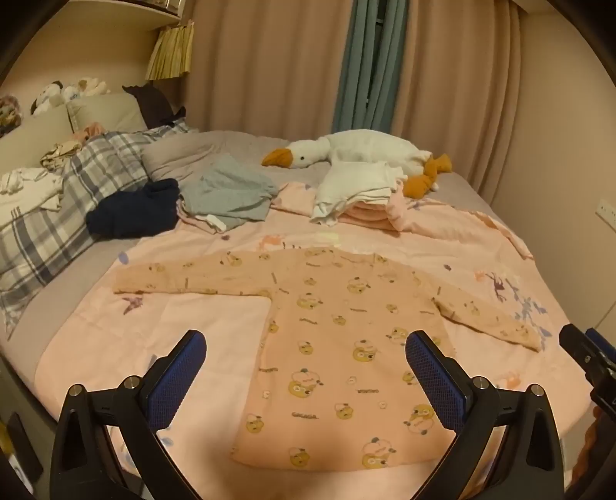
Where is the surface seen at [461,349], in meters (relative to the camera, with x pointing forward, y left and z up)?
(0.367, -0.300, -0.167)

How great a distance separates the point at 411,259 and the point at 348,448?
48.8 cm

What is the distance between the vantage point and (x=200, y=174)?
704 millimetres

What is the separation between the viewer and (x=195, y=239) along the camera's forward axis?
1.828 ft

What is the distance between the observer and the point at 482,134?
109.9 cm

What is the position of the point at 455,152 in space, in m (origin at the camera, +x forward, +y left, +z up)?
(1.218, -0.990, 0.736)

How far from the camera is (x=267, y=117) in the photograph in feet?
4.207

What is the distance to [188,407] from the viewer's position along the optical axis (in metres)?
0.248

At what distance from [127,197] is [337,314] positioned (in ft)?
2.144

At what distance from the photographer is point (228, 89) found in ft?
3.777

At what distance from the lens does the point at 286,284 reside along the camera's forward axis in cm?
47.3

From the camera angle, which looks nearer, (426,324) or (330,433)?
(330,433)

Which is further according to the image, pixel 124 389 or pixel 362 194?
pixel 362 194

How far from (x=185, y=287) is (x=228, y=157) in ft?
1.603

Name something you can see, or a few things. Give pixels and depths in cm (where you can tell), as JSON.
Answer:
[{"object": "dark navy garment", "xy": [135, 208], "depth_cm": 52.0}, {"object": "pink bedspread", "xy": [216, 327], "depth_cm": 36.5}, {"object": "grey-green garment", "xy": [227, 192], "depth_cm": 65.8}, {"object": "plaid blanket", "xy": [66, 208]}, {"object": "plush goose", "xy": [362, 150], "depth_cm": 89.4}, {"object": "small peach long-sleeved shirt", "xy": [331, 346], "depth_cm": 36.3}]

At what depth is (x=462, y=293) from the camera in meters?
0.500

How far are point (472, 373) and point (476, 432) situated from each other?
414mm

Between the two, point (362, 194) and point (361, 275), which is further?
point (362, 194)
